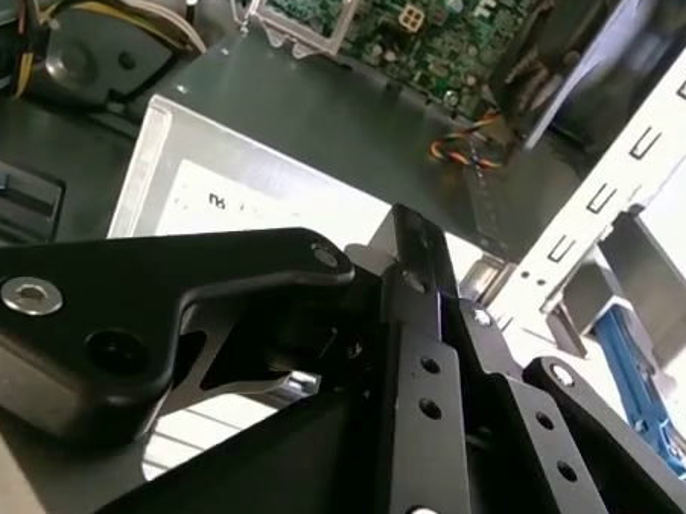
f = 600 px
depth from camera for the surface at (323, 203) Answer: 221 mm
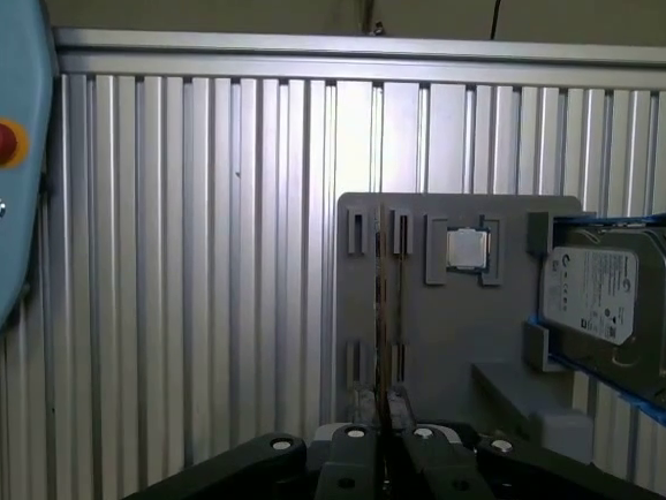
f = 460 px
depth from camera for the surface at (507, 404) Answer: 304 mm
